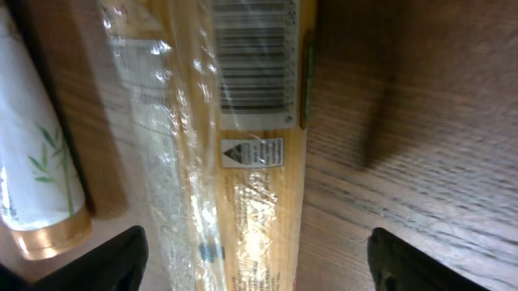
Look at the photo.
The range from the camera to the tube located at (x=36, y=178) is 17 cm.
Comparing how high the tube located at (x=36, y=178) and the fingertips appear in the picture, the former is higher.
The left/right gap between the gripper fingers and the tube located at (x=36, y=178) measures 14 cm to the left.
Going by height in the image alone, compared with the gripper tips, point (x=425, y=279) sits lower.
